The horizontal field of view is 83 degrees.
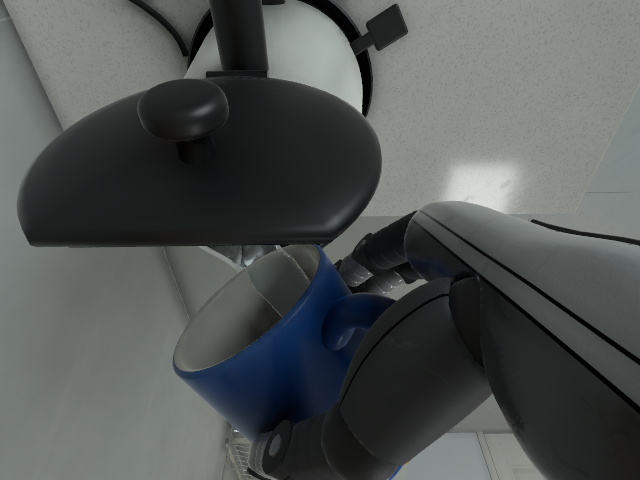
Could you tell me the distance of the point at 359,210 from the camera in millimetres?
103

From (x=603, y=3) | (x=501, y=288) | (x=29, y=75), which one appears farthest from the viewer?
(x=29, y=75)

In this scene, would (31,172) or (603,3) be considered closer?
(31,172)

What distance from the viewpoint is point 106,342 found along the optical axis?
482 mm

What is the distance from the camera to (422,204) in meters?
0.468

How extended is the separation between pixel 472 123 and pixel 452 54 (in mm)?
79

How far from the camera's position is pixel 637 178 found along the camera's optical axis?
147.6cm

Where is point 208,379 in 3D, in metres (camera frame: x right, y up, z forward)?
(-0.039, -0.049, 0.127)

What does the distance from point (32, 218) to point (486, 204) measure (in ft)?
1.554

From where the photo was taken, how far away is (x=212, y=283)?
0.711 m

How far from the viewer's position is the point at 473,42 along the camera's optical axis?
35.2 centimetres

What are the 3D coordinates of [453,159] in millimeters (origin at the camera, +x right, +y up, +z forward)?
(158, 95, 429)

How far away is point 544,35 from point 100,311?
0.591 meters

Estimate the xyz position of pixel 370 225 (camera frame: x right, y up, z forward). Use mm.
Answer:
(87, 25, 625)

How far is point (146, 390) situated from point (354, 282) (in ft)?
1.807

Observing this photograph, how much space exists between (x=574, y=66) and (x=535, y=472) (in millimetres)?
3277

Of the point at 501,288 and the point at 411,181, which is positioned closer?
the point at 501,288

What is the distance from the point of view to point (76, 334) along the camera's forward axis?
0.424 metres

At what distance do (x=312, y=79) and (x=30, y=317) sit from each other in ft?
1.188

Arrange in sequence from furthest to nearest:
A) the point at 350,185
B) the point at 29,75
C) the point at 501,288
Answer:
the point at 29,75, the point at 350,185, the point at 501,288

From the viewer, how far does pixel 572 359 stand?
5.4cm

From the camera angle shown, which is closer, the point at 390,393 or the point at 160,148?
the point at 390,393

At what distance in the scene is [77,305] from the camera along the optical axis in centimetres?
42.6
